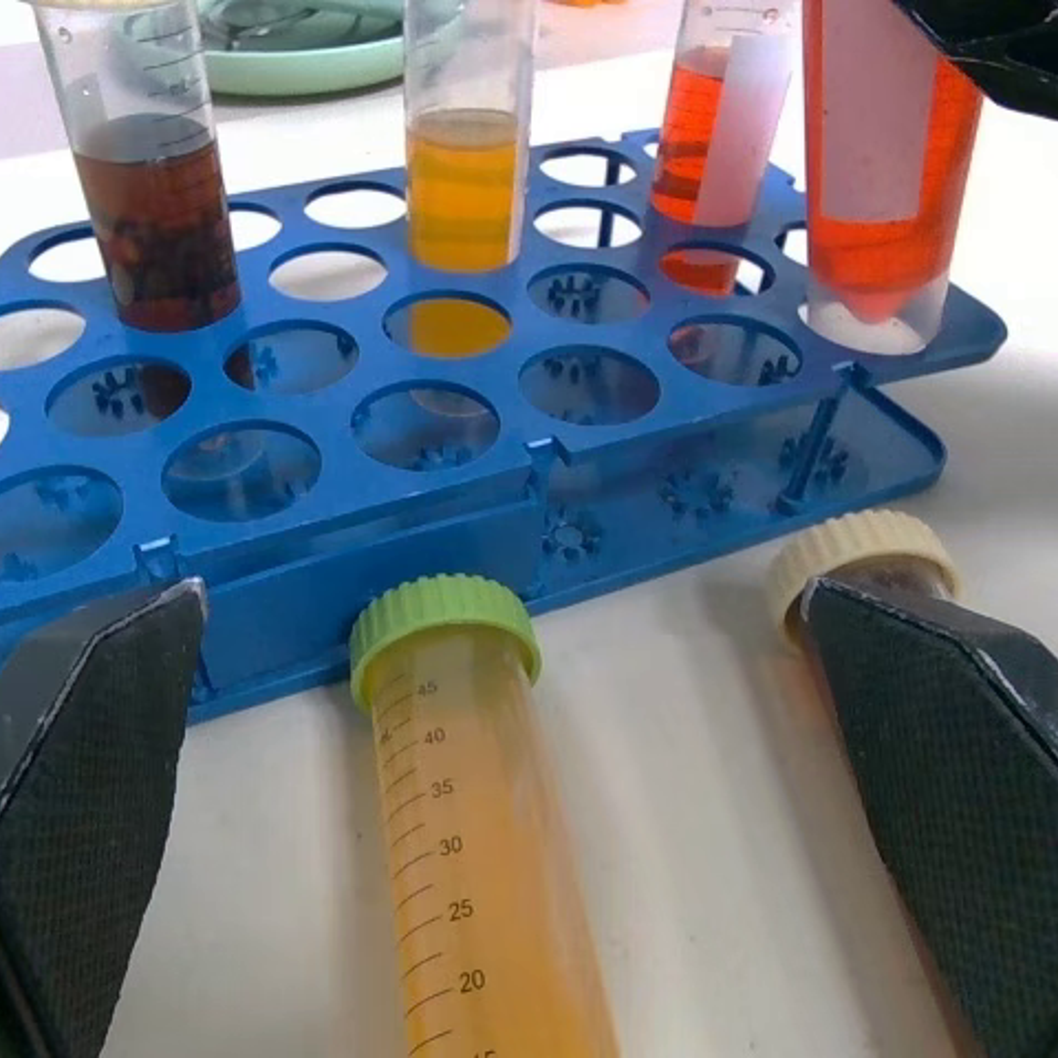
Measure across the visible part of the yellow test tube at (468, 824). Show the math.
Real size ~ 2.7 cm
Edge pixels: (386, 837), (560, 810)
Apparent size = sqrt((560 - 386)**2 + (837 - 810)**2) = 176 px
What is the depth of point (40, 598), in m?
0.136
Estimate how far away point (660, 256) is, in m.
0.218
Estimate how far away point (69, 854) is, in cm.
6.7
